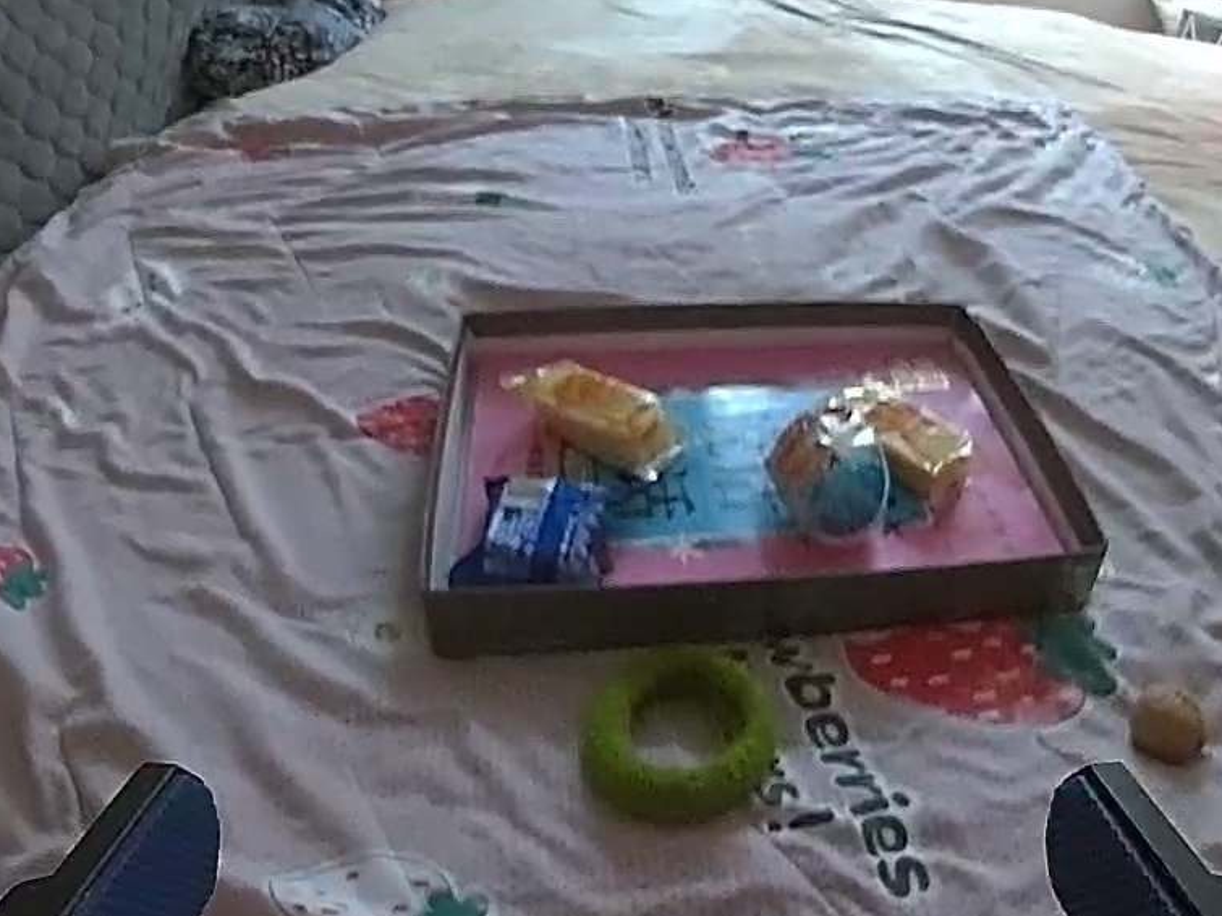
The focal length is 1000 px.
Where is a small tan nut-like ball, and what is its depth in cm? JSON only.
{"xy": [1169, 720], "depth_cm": 34.3}
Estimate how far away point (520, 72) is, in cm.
112.5
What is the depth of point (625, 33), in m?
1.29
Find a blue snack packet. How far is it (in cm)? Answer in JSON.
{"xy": [530, 533], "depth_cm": 42.9}
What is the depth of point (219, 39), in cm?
115.3
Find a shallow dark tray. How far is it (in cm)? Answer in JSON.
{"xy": [753, 620], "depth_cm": 41.3}
